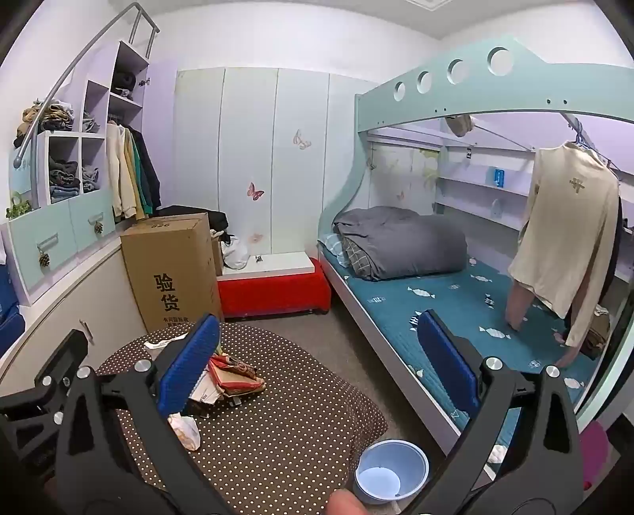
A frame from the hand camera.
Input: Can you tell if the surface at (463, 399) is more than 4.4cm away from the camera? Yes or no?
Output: Yes.
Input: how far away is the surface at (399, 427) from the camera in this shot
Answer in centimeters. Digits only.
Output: 87
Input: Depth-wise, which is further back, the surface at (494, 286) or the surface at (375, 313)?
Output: surface at (494, 286)
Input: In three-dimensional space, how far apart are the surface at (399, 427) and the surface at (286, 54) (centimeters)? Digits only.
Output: 248
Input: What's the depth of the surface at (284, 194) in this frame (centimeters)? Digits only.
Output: 180
